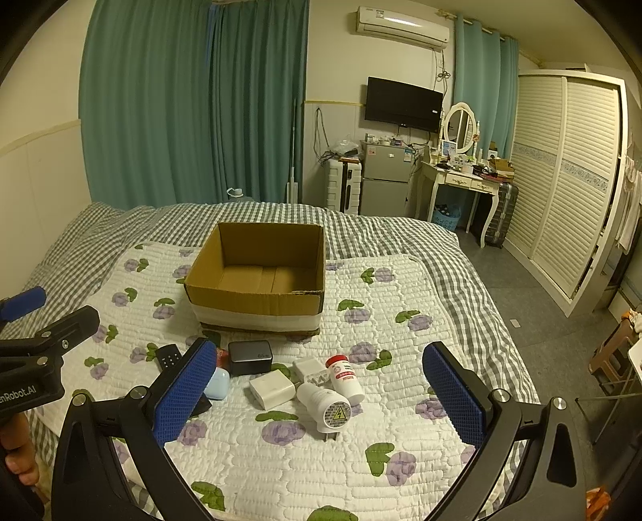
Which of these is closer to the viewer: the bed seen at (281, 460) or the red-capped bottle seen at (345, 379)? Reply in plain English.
Comparing the bed seen at (281, 460) with the red-capped bottle seen at (345, 379), the nearer to the camera is the bed.
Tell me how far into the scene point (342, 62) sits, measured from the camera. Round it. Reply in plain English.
Point (342, 62) has a depth from the camera of 168 centimetres.
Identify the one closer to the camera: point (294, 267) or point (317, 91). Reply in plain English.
Looking at point (294, 267) and point (317, 91), what sits nearer the lens is point (294, 267).
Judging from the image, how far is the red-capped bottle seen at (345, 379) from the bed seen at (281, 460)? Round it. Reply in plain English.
Straight-line distance, the red-capped bottle seen at (345, 379) to the bed seen at (281, 460): 15 centimetres.
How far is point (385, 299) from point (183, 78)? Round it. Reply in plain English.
The distance of point (385, 299) from point (183, 78) is about 212 centimetres.
